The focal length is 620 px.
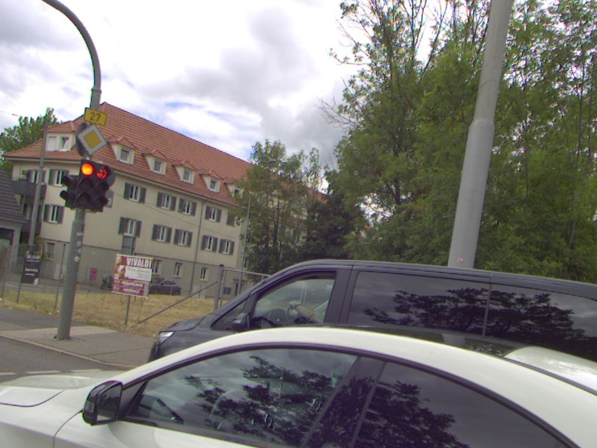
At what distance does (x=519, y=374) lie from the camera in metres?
1.82

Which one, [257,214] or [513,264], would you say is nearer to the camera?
[513,264]

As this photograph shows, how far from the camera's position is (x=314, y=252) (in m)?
44.8

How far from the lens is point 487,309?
170 inches

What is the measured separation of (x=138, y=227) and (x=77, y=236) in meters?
6.22

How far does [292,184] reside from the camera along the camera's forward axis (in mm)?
45407

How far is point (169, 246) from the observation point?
2262 inches

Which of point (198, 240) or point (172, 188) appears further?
point (198, 240)

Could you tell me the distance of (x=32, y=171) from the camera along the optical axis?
2080 inches

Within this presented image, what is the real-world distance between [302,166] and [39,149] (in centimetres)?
2309

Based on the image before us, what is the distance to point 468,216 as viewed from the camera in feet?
31.2

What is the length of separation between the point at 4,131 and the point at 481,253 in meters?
59.4

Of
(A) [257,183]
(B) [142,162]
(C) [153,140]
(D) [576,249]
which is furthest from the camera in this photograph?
(C) [153,140]

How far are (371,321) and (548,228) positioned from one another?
1109cm

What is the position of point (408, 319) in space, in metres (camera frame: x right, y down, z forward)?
(0.39, 0.33, 2.16)

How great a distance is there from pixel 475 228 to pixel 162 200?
49265mm

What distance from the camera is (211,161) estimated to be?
66.7 m

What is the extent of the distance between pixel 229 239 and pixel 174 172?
9.70m

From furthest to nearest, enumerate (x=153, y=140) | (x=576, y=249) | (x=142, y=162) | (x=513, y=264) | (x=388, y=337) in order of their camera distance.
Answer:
(x=153, y=140) → (x=142, y=162) → (x=576, y=249) → (x=513, y=264) → (x=388, y=337)

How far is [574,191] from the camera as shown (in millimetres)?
11600

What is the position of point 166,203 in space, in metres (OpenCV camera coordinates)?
(-12.01, -1.70, 56.96)

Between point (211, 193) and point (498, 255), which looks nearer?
point (498, 255)

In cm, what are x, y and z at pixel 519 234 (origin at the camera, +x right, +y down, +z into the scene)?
(414, 20, 1147)
